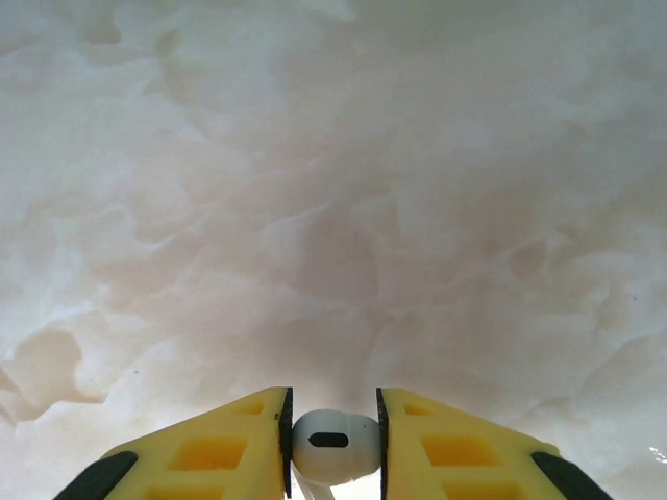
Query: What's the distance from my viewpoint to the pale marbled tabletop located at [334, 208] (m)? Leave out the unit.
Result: 0.112
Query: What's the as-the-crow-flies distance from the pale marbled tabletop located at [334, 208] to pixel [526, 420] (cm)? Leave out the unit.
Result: 7.5
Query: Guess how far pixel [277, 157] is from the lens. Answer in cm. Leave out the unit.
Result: 11.4
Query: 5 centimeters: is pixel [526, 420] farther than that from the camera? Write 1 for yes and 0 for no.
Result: 1
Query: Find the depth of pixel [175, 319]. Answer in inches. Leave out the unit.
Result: 4.8
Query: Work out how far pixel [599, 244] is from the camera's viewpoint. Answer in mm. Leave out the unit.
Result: 101
